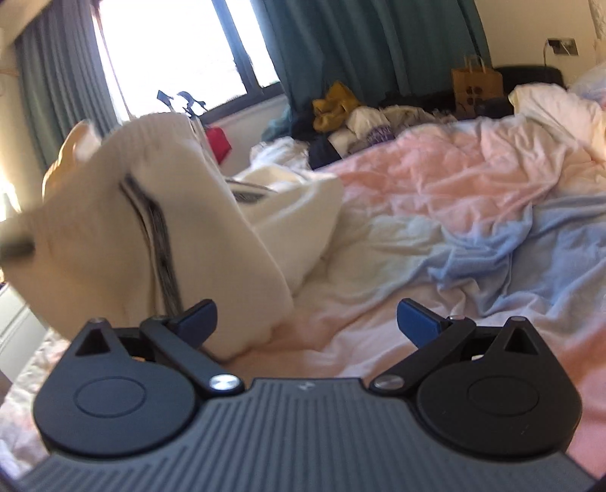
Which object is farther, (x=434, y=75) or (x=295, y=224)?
(x=434, y=75)

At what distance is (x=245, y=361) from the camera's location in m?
0.236

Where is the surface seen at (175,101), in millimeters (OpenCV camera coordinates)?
(-639, -654, 1148)

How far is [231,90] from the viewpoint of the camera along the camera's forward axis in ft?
5.215

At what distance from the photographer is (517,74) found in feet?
3.341

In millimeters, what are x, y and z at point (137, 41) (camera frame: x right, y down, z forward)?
(-1168, -1338, 1315)

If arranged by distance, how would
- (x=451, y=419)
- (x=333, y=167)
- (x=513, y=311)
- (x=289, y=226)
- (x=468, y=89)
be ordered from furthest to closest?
(x=468, y=89) > (x=333, y=167) > (x=289, y=226) > (x=513, y=311) > (x=451, y=419)

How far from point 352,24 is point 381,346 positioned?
1.676 meters

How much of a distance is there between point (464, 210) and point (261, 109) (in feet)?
4.761

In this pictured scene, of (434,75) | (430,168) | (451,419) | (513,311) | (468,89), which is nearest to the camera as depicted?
(451,419)

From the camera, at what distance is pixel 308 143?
47.43 inches

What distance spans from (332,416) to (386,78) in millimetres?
1721

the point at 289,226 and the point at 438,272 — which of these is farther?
the point at 289,226

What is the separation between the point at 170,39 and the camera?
4.487 ft

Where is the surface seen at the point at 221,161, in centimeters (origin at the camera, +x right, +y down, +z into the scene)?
(-49.1, -43.2, 151.8)

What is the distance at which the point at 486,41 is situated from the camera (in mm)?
1256

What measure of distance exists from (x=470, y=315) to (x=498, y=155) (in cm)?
34.6

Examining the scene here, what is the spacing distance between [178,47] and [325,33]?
96.9 centimetres

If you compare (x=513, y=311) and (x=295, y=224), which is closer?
(x=513, y=311)

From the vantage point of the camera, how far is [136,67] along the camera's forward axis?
4.602 feet

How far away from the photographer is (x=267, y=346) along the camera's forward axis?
0.813 ft

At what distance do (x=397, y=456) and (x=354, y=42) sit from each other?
5.658 ft

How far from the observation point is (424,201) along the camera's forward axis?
390 millimetres
